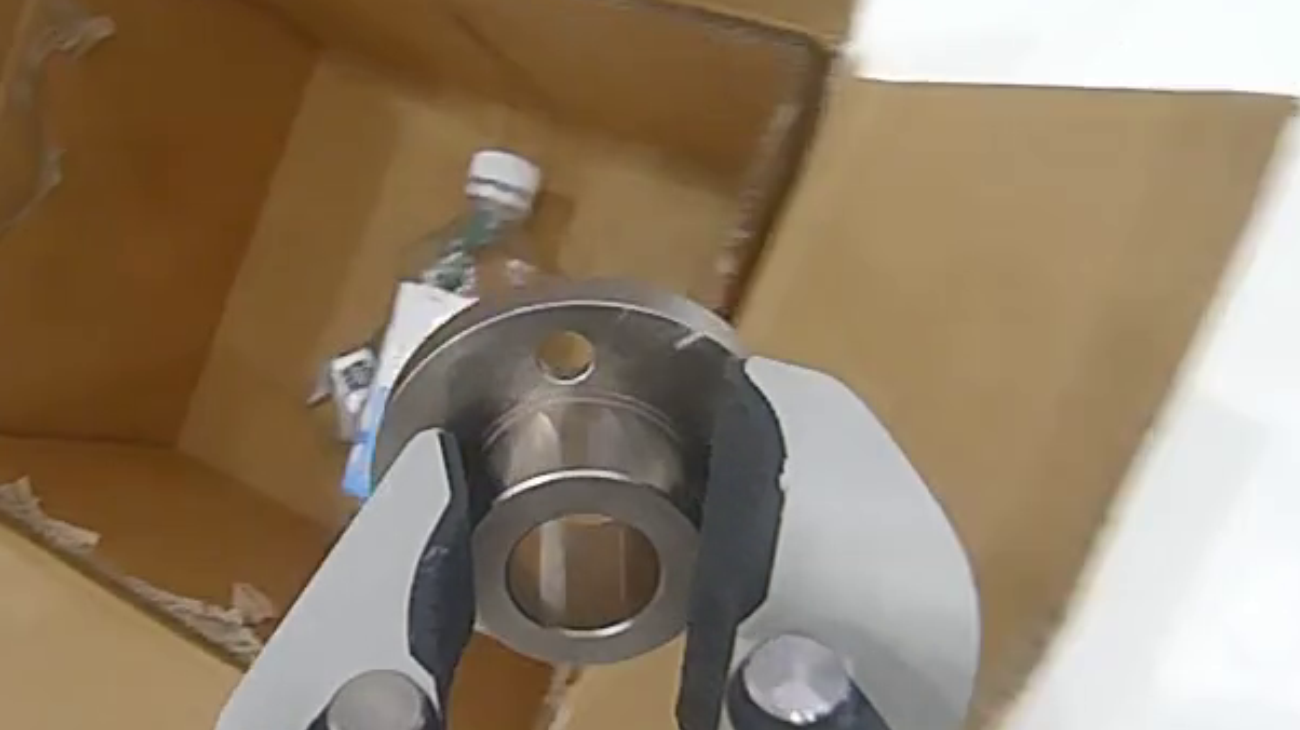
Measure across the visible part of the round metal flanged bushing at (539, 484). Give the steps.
Actual size: about 4.7 cm
Opposite edges: (509, 644), (579, 283)
Size in pixels = sqrt((579 - 509)^2 + (644 - 283)^2) = 368 px
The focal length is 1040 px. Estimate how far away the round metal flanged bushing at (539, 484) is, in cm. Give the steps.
Depth = focal length * actual size / size in pixels = 1040 * 4.7 / 368 = 13.3 cm
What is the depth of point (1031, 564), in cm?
21.3
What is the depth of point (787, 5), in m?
0.254
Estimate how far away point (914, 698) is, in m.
0.087
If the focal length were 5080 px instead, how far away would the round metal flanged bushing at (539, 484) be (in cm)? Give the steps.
Depth = focal length * actual size / size in pixels = 5080 * 4.7 / 368 = 64.9 cm
